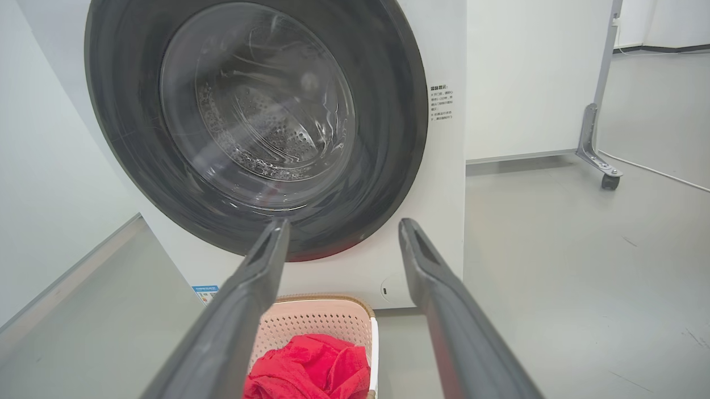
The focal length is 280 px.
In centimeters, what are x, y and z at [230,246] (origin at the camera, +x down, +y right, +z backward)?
(8.8, -23.1, -51.1)

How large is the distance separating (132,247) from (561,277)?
61.90 inches

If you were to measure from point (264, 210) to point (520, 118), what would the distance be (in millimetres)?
965

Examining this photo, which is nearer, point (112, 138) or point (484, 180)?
point (112, 138)

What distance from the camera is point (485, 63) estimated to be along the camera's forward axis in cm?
94.4

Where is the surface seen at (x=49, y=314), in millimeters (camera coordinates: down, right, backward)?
(388, -1044, -868)

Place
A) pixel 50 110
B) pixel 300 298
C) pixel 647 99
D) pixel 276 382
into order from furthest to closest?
pixel 647 99 > pixel 50 110 > pixel 300 298 > pixel 276 382

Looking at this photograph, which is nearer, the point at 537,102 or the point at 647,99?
the point at 537,102

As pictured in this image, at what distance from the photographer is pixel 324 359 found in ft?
1.589

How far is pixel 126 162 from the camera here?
0.454 metres

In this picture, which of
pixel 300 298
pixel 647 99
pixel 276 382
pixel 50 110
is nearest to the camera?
pixel 276 382

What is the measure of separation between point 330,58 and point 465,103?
0.660 ft

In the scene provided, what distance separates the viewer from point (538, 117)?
101.2cm

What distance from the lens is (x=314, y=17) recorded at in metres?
0.357

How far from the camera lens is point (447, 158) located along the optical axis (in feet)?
1.492

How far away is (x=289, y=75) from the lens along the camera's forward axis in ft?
1.398

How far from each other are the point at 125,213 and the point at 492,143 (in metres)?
1.584

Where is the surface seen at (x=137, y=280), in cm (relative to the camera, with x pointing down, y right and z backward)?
(29.3, -79.4, -97.6)

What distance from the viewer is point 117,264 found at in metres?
1.098

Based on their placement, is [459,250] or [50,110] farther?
[50,110]

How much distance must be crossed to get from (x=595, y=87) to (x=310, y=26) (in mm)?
1073

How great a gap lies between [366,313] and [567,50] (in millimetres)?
1044

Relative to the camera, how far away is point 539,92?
974 millimetres
